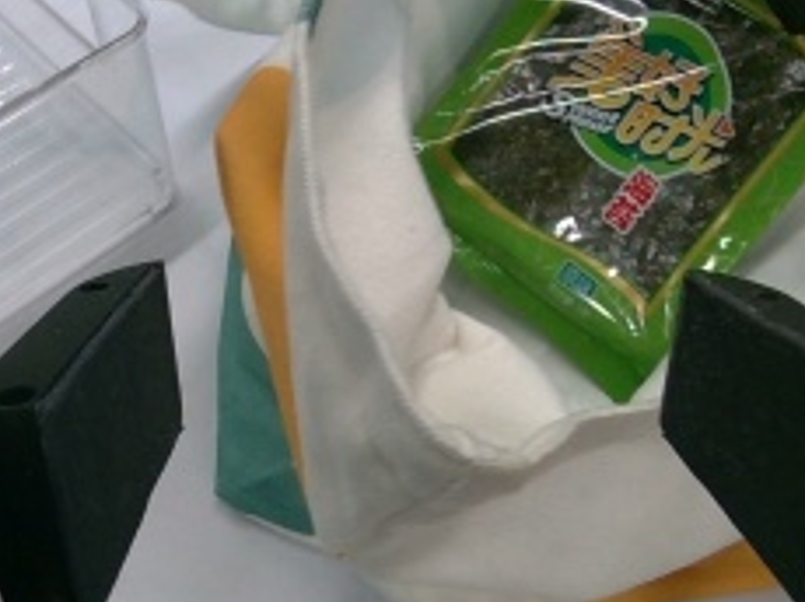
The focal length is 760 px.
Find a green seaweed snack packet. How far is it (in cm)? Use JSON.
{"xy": [642, 117], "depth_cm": 23.5}
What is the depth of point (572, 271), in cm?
23.8
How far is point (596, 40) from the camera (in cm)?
23.4
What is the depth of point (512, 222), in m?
0.238
